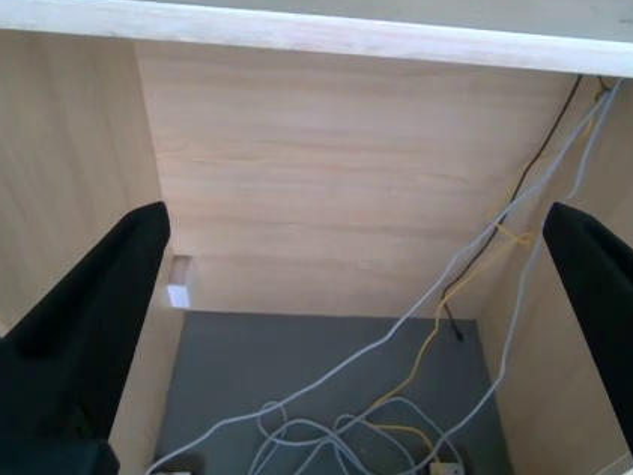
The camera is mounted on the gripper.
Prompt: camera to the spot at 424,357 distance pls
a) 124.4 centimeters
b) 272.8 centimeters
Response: a

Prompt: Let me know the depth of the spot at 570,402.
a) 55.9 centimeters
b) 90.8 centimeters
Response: b

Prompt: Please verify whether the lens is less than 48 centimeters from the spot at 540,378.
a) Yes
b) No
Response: b

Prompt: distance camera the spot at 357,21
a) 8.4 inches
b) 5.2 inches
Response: a

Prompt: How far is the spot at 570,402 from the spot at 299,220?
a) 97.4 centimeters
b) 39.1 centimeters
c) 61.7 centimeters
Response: c

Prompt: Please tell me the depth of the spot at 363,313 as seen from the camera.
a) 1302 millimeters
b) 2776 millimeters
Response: a

